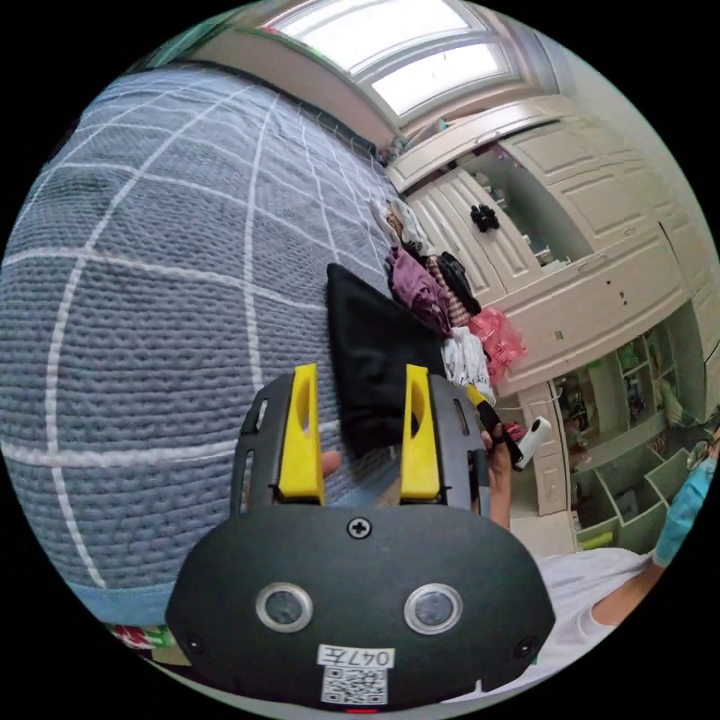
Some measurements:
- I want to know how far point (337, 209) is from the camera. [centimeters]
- 47.2cm
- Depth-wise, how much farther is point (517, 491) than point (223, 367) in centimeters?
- 99.7cm
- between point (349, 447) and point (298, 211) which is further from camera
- Point (298, 211)
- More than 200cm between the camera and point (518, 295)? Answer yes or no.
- No
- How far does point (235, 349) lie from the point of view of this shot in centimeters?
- 17.4cm
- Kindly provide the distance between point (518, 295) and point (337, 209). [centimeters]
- 98.4cm
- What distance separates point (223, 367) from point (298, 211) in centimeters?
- 35.5cm
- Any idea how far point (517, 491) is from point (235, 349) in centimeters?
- 187.3cm
